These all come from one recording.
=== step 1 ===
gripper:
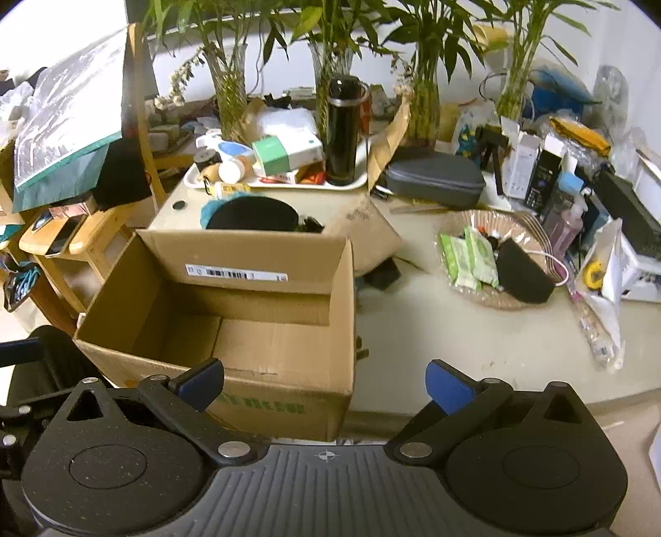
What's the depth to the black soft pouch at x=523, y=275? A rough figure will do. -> approximately 429 millimetres
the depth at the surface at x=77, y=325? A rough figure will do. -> approximately 896 millimetres
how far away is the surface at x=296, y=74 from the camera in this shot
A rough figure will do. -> approximately 1014 millimetres
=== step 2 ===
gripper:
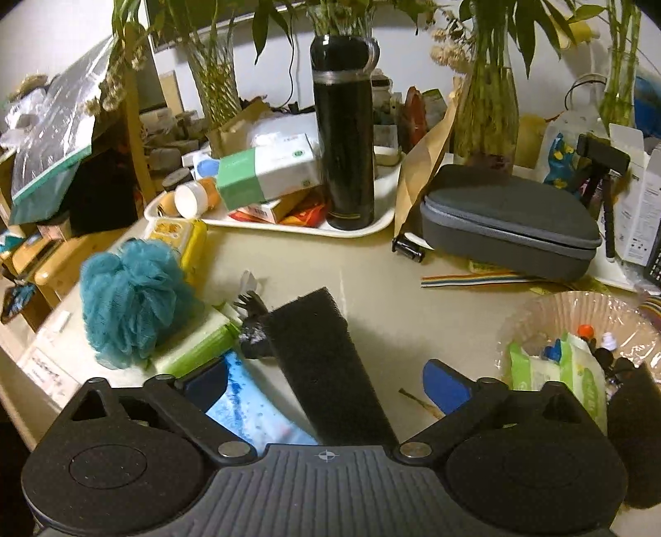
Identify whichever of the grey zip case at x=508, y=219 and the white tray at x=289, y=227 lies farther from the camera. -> the white tray
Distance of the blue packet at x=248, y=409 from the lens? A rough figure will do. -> approximately 218 millimetres
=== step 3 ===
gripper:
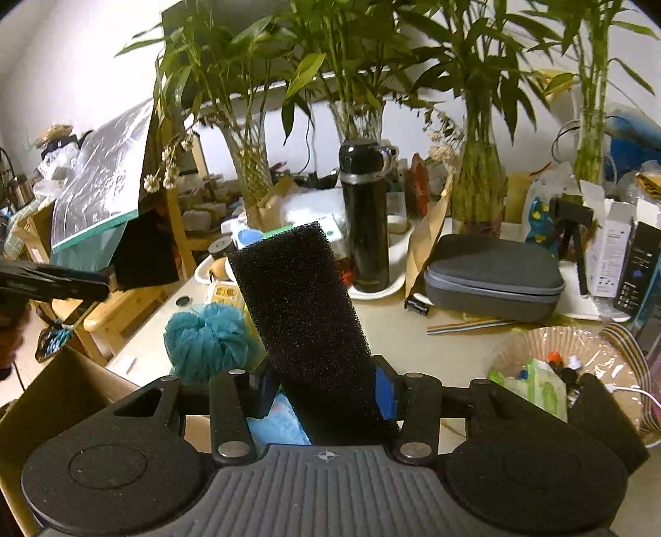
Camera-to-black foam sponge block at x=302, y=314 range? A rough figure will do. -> approximately 112 millimetres
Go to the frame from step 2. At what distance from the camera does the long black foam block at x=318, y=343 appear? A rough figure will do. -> approximately 175 millimetres
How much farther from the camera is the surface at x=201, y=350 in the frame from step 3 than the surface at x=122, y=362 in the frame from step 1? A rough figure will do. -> 109 millimetres
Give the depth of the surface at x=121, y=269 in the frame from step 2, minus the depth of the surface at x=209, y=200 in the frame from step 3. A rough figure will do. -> -911 millimetres
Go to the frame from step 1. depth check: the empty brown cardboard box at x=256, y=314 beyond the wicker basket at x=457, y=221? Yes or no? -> no
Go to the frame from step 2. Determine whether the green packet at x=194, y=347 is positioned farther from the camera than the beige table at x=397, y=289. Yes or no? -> no
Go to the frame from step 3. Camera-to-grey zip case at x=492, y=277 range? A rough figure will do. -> approximately 368 millimetres
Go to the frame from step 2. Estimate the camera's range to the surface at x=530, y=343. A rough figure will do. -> approximately 228 millimetres
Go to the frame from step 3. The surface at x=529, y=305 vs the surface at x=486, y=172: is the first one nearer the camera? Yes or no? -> yes
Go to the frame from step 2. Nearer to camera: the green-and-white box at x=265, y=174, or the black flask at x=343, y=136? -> the black flask
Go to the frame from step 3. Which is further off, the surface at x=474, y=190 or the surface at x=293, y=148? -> the surface at x=293, y=148
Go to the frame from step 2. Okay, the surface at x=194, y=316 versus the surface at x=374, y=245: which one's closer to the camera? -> the surface at x=194, y=316
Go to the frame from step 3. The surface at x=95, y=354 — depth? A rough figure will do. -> approximately 884 millimetres
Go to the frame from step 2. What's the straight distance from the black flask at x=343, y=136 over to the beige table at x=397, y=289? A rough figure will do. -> approximately 174 millimetres
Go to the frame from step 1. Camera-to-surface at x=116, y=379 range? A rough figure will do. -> approximately 257 millimetres
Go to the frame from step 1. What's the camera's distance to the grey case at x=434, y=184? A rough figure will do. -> approximately 547 millimetres
